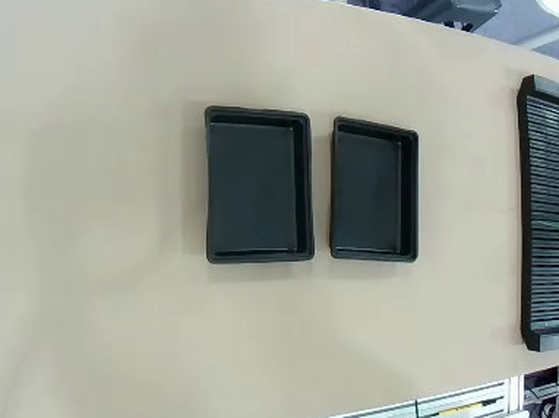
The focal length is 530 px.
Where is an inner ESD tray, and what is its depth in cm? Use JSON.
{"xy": [258, 146], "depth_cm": 66.0}
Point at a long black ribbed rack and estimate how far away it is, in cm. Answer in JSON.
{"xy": [553, 139], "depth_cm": 85.9}
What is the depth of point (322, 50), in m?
0.694
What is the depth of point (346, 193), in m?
0.713
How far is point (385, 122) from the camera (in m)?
0.738
